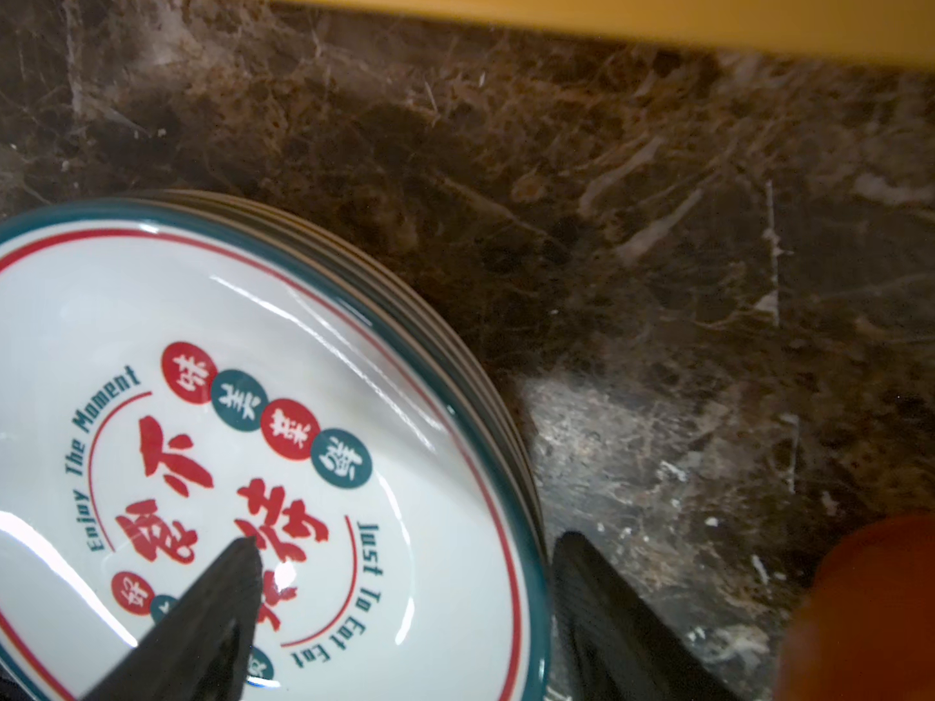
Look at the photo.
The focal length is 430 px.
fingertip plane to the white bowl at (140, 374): 4.5 centimetres
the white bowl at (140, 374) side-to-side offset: left 7.7 centimetres
